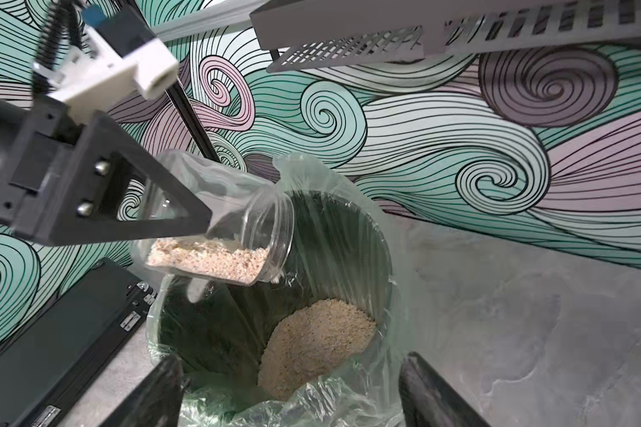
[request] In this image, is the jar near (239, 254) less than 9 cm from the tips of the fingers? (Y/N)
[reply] N
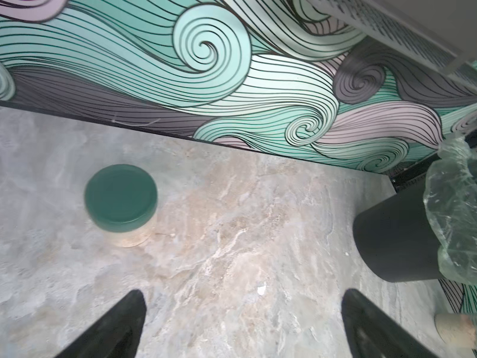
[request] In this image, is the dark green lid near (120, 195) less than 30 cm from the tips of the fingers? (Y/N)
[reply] Y
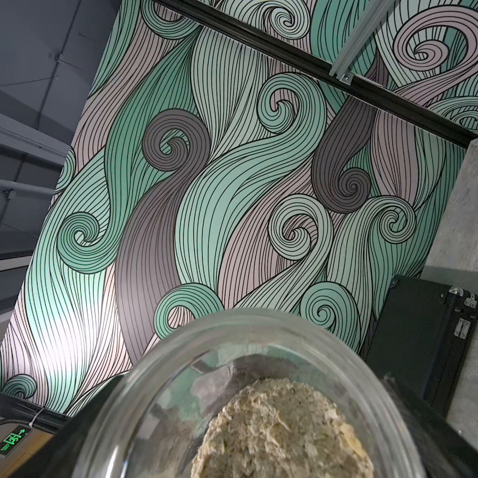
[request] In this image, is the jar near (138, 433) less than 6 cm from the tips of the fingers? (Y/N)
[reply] Y
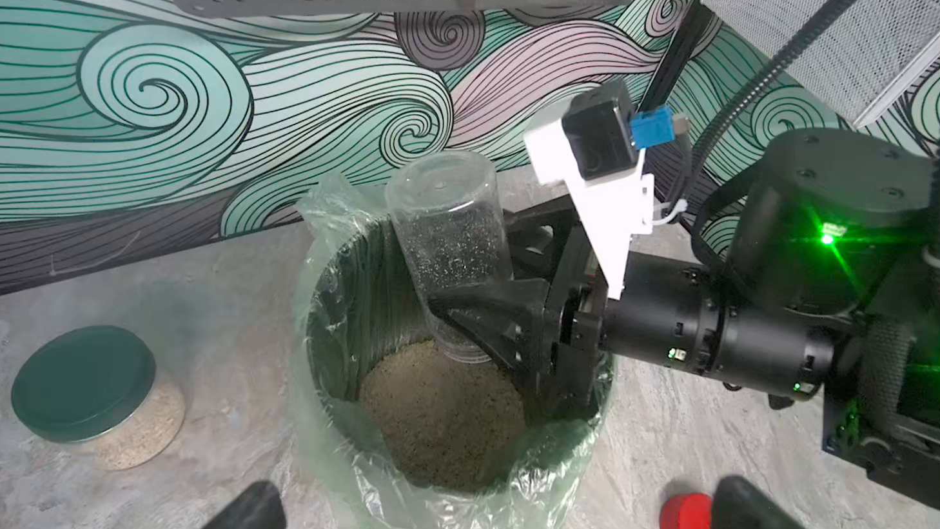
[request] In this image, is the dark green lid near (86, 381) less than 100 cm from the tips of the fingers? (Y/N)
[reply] Y
